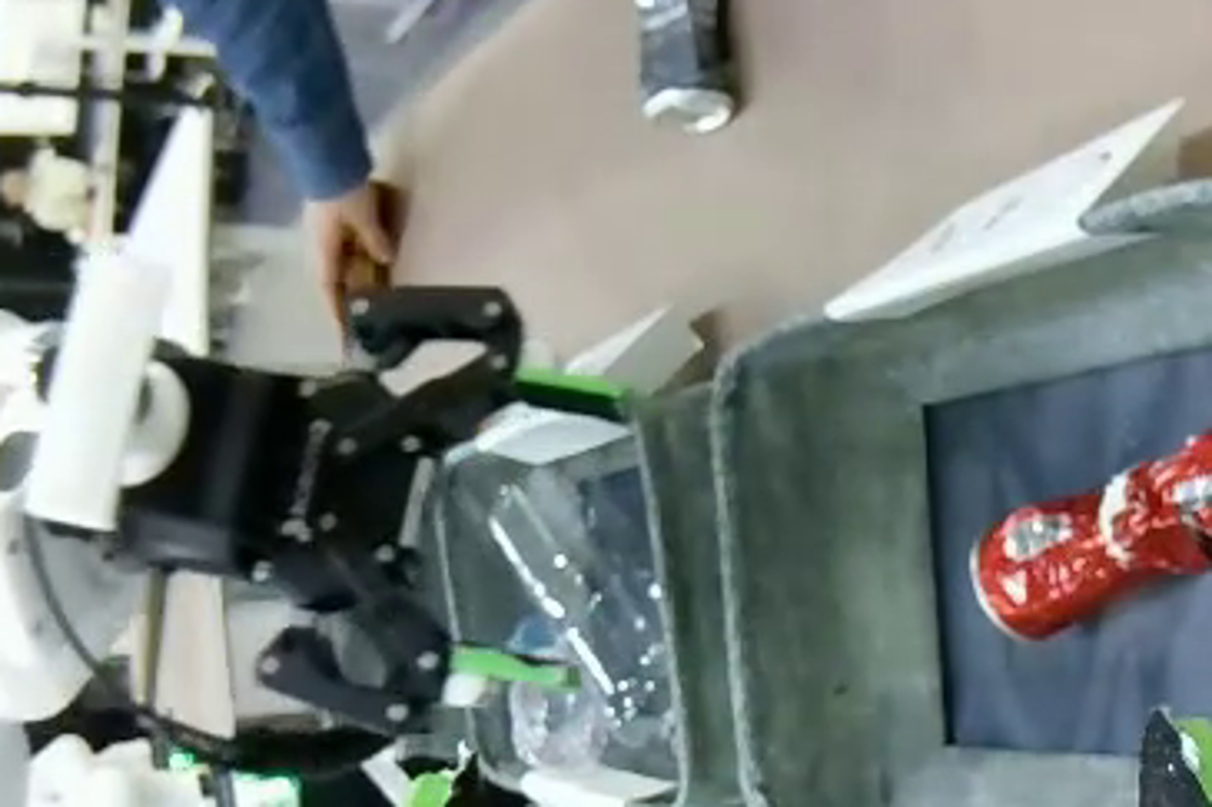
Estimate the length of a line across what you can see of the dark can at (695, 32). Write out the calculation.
Real span: about 5.2 cm
Endpoints: (641, 36), (730, 30)
Span in the image = sqrt((730 - 641)^2 + (36 - 30)^2) = 89 px
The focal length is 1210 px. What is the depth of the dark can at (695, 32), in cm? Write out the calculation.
Distance = focal length * real span / span in the image = 1210 * 5.2 / 89 = 70.7 cm
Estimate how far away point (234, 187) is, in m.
4.60
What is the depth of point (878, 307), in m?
0.45
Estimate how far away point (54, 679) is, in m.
0.37
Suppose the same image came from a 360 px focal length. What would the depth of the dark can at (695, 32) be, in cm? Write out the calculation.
Distance = focal length * real span / span in the image = 360 * 5.2 / 89 = 21.0 cm
